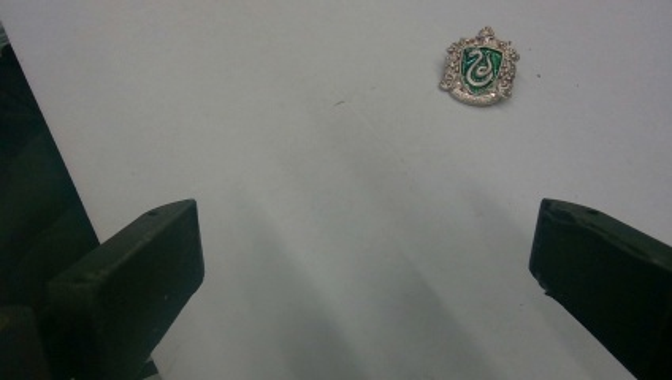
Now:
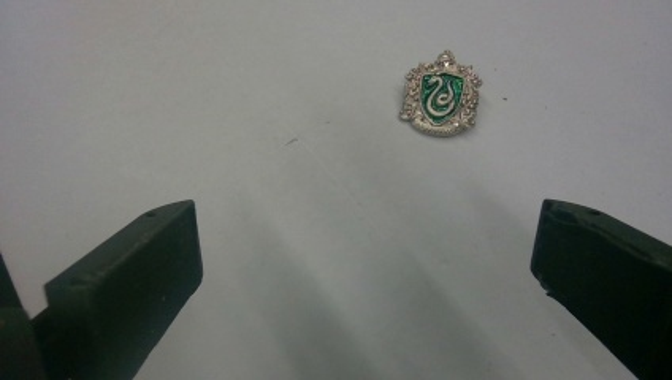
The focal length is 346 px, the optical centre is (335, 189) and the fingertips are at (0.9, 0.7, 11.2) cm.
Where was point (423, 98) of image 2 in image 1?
[464, 70]
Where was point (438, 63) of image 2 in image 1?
[478, 38]
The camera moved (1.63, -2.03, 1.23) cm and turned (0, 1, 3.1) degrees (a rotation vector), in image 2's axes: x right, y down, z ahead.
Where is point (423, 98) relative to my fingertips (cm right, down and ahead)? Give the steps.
In image 1: (464, 70)
Lens distortion: small
With the camera's turn undone = (464, 70) rotated by (0, -1, -3.1) degrees = (451, 64)
Disparity in y = 64 − 98 = -34 px
Pixels from centre = 64 − 189 = -125 px
Depth = (focal length × move down − pixels from centre × move ahead) / disparity = (346 × (-2.03) − (-125) × 1.23) / (-34) = (-702.38 − (-153.75)) / (-34) = -548.63 / (-34) = 16.1 cm
Right of the camera = (x − centre x) × depth / focal length = (423 − 335) × 16.1 / 346 = 4.1 cm
Down from the camera = (y − centre y) × depth / focal length = (98 − 189) × 16.1 / 346 = -4.2 cm
From the fingertips = (right, down, depth) − fingertips = (4.1, -4.2, 16.1) − (0.9, 0.7, 11.2) = (3.2, -4.9, 4.9) cm
Would closing now pinch that exact spot? no
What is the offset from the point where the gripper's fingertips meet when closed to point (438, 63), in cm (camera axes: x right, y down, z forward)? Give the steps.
In image 1: (478, 38)
Lens distortion: small
With the camera's turn undone = (478, 38) rotated by (0, -1, -3.1) degrees = (463, 32)
Disparity in y = 32 − 63 = -31 px
Pixels from centre = 32 − 189 = -157 px
Depth = (focal length × move down − pixels from centre × move ahead) / disparity = (346 × (-2.03) − (-157) × 1.23) / (-31) = (-702.38 − (-193.11)) / (-31) = -509.27 / (-31) = 16.4 cm
Right of the camera = (x − centre x) × depth / focal length = (438 − 335) × 16.4 / 346 = 4.9 cm
Down from the camera = (y − centre y) × depth / focal length = (63 − 189) × 16.4 / 346 = -6.0 cm
From the fingertips = (right, down, depth) − fingertips = (4.9, -6.0, 16.4) − (0.9, 0.7, 11.2) = (4.0, -6.7, 5.2) cm
Would closing now pinch that exact spot? no
